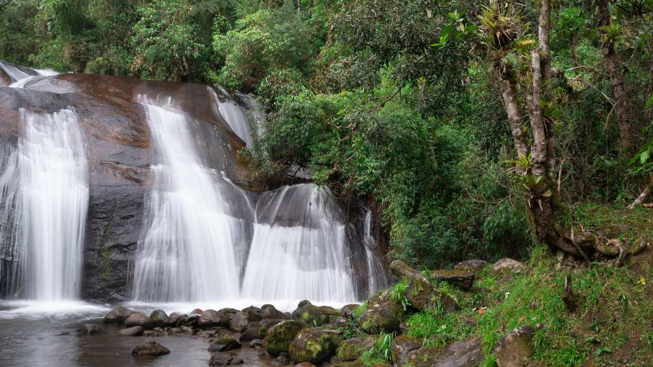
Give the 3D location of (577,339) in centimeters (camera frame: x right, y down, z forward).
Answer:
(250, 155, 549)

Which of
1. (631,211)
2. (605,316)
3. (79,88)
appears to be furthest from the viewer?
(79,88)

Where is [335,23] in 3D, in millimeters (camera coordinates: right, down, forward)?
(147, -2746, 9500)

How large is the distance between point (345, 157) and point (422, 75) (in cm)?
509

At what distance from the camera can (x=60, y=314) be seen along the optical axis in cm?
1105

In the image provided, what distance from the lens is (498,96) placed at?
899 centimetres

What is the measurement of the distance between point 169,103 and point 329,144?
5883mm

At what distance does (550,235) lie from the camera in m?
6.25

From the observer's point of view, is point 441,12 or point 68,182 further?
point 68,182

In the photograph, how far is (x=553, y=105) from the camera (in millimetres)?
6126

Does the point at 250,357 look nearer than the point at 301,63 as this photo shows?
Yes

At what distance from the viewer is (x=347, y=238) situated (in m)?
13.7

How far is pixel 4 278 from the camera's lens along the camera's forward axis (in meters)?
12.2

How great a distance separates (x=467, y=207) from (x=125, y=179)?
7.99m

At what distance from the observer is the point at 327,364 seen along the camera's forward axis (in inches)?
302

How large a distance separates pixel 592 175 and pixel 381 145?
3848 millimetres

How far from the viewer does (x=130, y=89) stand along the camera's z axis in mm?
17485

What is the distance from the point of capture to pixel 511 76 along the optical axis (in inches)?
248

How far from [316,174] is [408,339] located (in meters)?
7.04

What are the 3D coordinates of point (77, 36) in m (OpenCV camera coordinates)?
(-9.85, -5.81, 22.03)

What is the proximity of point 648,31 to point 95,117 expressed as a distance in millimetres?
12842

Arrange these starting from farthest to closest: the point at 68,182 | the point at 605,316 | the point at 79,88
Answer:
the point at 79,88 → the point at 68,182 → the point at 605,316
